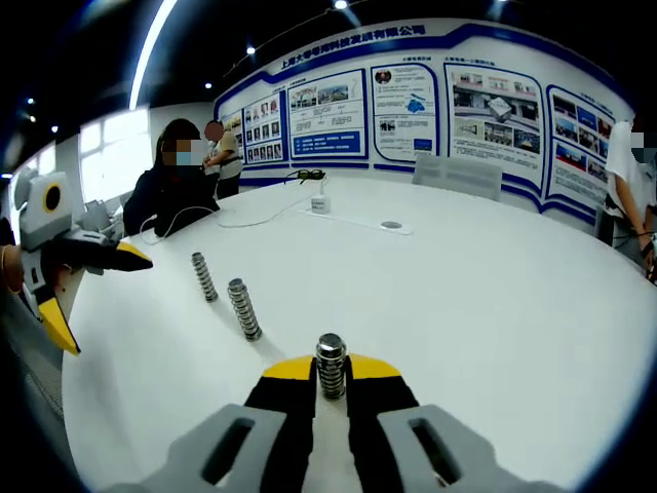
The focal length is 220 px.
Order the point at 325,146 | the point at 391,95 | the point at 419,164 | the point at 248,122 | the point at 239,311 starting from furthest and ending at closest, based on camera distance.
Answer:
the point at 248,122 → the point at 325,146 → the point at 391,95 → the point at 419,164 → the point at 239,311

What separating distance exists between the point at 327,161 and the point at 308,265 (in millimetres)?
2465

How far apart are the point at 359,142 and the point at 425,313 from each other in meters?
2.309

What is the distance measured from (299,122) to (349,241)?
107.47 inches

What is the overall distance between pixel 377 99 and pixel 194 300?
233.0 cm

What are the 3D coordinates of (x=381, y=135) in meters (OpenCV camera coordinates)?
(0.501, -1.219, 1.932)

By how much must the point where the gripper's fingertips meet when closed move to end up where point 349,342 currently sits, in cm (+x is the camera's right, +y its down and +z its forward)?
(1.0, 1.1, 4.2)

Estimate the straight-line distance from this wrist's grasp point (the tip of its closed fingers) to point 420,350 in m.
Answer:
0.074

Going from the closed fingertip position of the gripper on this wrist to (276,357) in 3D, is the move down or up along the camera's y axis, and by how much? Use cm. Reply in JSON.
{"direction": "down", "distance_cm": 2.0}

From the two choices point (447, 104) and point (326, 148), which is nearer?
point (447, 104)

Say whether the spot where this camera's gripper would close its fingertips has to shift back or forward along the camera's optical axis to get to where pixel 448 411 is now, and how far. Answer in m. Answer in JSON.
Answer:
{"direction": "back", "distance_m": 0.026}

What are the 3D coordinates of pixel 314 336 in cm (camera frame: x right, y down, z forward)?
(-1.5, 7.0, 17.5)

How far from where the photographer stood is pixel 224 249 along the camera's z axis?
1.127 feet

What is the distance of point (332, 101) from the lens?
204.4cm

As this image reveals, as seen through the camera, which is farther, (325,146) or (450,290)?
(325,146)

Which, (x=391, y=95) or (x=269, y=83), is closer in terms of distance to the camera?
(x=391, y=95)

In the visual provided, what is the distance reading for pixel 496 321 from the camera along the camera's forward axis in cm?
16.4

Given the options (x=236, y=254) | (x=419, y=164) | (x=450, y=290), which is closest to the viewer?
(x=450, y=290)

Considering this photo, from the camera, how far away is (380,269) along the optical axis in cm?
26.7

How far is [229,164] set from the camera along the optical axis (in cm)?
211.4

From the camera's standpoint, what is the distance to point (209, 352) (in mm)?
151

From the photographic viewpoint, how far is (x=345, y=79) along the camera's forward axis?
182.1 centimetres

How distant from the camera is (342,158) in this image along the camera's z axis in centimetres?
233.3

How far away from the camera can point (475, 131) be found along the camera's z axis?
53.51 inches

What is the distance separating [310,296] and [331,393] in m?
0.120

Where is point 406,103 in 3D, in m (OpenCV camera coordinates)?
(0.708, -1.452, 1.618)

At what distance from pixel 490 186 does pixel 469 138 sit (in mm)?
1163
